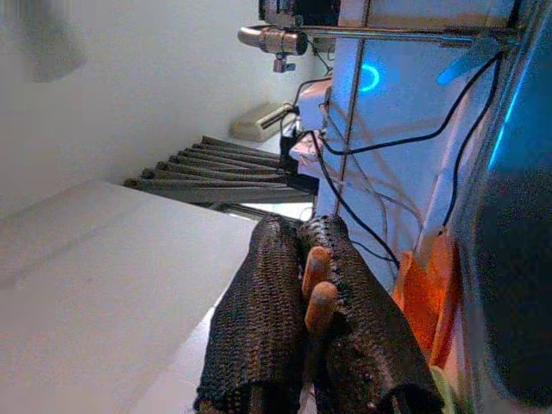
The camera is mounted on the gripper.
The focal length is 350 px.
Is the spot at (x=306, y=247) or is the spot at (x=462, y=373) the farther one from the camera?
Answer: The spot at (x=462, y=373)
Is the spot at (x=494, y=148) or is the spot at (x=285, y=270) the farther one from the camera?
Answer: The spot at (x=494, y=148)
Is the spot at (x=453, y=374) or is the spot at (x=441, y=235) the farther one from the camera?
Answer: The spot at (x=441, y=235)
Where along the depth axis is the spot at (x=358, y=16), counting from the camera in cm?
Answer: 48.2 cm
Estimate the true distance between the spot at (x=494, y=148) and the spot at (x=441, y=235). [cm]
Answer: 15.3 cm
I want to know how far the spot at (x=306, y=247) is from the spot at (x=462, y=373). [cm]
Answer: 33.9 cm
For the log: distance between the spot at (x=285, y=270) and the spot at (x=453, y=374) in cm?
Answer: 38.5 cm
